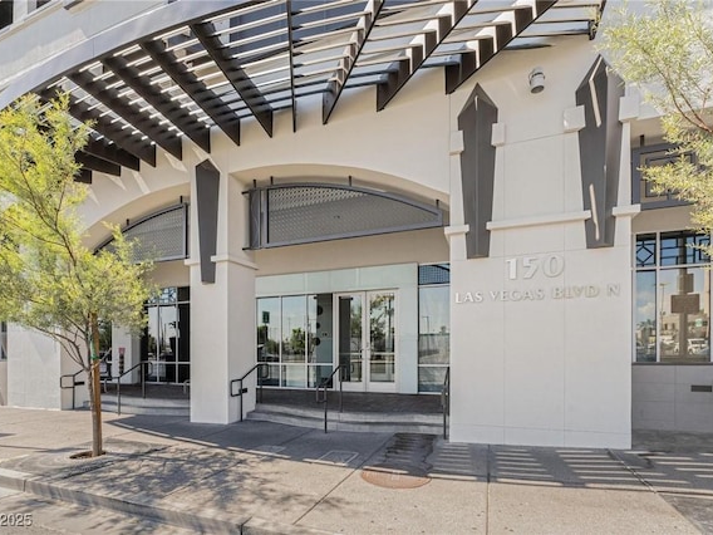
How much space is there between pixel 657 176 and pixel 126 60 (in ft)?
23.6

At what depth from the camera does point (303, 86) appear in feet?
24.4

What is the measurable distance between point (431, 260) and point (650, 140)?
199 inches

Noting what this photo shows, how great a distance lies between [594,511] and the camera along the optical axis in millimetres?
4455

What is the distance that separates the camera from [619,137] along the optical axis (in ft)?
20.7

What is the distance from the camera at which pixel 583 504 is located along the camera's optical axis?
15.2ft

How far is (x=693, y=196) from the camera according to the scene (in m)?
3.98

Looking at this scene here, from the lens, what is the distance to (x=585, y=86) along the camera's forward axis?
254 inches

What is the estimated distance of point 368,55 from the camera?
6916mm

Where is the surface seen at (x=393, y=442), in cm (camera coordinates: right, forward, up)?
(61, 700, -286)

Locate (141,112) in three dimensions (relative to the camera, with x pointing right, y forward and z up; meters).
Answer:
(-4.00, 8.06, 2.89)

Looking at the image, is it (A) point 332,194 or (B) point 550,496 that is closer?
(B) point 550,496

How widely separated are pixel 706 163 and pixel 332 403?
7712 mm

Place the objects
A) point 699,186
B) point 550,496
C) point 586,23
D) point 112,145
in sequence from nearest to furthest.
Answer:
1. point 699,186
2. point 550,496
3. point 586,23
4. point 112,145

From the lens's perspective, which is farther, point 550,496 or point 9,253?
point 9,253

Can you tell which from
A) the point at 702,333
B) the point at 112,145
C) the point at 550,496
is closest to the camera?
the point at 550,496

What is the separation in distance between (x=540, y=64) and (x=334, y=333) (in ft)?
25.5

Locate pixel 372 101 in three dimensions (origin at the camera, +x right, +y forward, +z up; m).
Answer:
(0.29, 7.88, 3.05)

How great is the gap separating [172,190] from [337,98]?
4.69 m

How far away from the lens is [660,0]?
12.0 feet

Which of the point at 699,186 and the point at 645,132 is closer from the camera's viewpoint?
the point at 699,186

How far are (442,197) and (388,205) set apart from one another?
1133mm

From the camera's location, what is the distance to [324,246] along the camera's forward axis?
1164 centimetres
